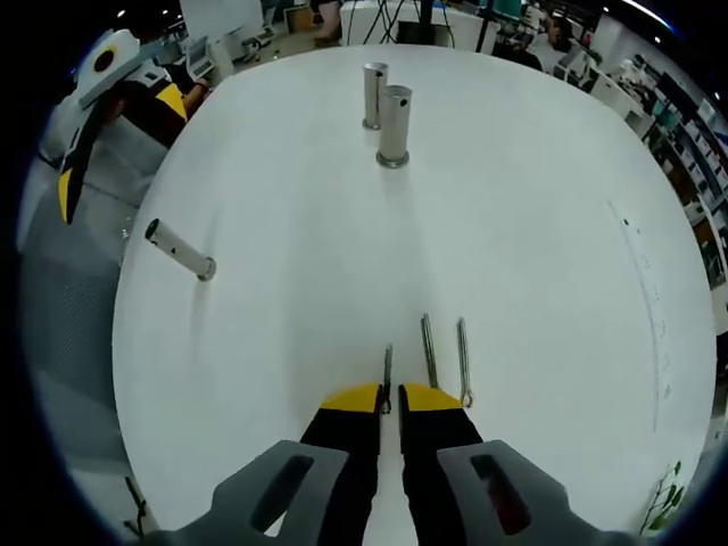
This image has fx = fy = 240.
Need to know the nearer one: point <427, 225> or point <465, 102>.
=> point <427, 225>
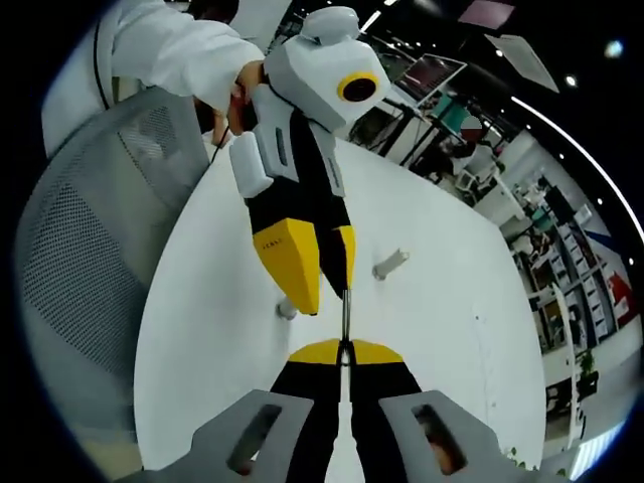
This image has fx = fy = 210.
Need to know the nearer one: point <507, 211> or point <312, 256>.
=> point <312, 256>
